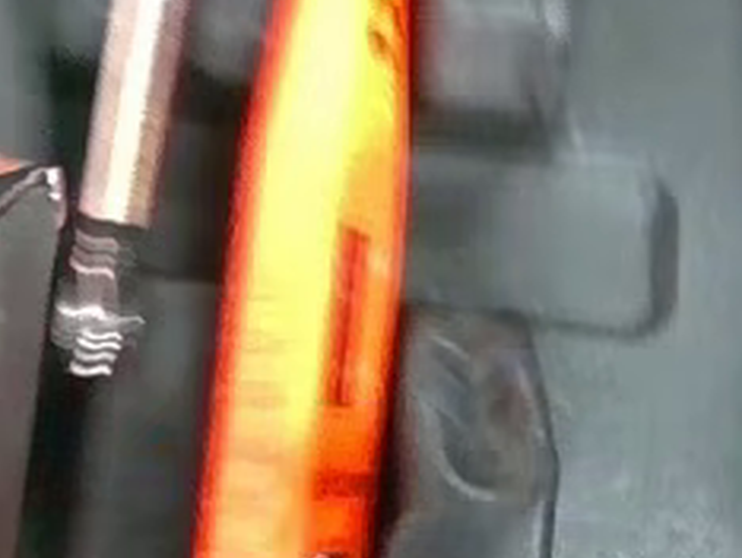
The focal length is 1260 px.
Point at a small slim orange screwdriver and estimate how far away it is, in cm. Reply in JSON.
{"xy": [309, 340], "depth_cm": 11.1}
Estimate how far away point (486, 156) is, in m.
0.131
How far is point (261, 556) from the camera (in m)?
0.106
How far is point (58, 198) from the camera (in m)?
0.110
